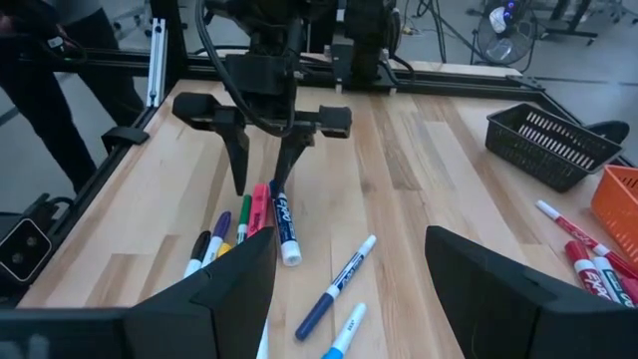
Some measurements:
For the next grasp on the blue marker at (320, 308), shift left or shift right? Tell me briefly.
The blue marker at (320, 308)? left.

For the next grasp on the red marker at (572, 229), shift left or shift right? Tell me briefly.
The red marker at (572, 229)? right.

For the next grasp on the small orange bin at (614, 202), shift left or shift right? Tell me briefly.
The small orange bin? right.

From the gripper's perspective, how far above or below its aim is the blue marker at (320, 308)? Round it. Tell me briefly.
Just 15 cm down.

What is the projected distance from the fingertips to the blue marker at (320, 308) along the approach direction? Round it. Tell me briefly.
13 cm or so.

Given the gripper's current pointing direction, how far ahead of the fingertips is the red marker at (572, 229)? Round it. Tell me briefly.
25 cm more.

